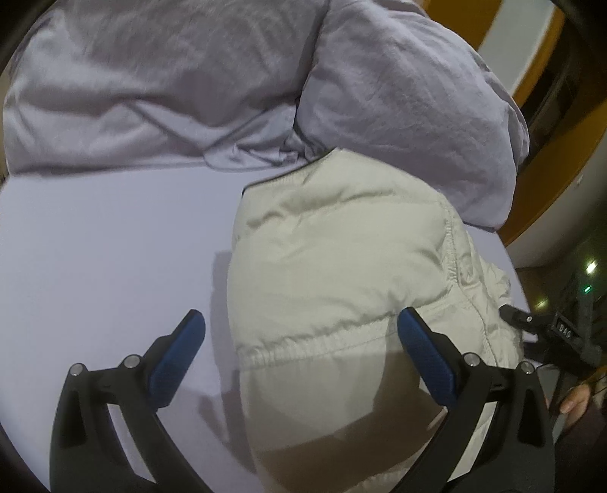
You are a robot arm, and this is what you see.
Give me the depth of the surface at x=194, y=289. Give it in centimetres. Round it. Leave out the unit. 17
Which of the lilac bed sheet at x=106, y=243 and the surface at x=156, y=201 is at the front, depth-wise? lilac bed sheet at x=106, y=243
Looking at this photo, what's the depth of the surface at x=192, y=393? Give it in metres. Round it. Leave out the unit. 0.12
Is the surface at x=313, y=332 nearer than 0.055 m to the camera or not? no
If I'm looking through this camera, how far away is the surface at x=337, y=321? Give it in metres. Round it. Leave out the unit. 0.10
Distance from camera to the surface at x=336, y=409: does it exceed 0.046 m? yes
